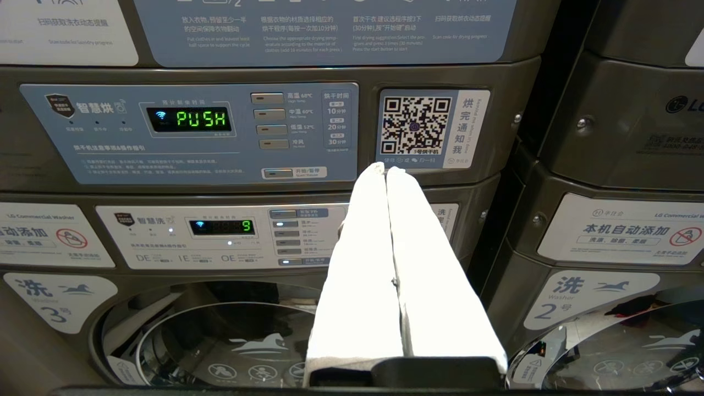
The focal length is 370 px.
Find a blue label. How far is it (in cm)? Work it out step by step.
Location: (209, 33)
Edge pixels: (146, 33), (507, 33)
Size in pixels = 507 - 146 = 361 px
Actual size ~ 28.0 cm
Depth = focal length * actual size / size in pixels = 370 * 28.0 / 361 = 28.7 cm
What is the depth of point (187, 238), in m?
0.415
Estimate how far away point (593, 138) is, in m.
0.366
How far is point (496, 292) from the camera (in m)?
0.558
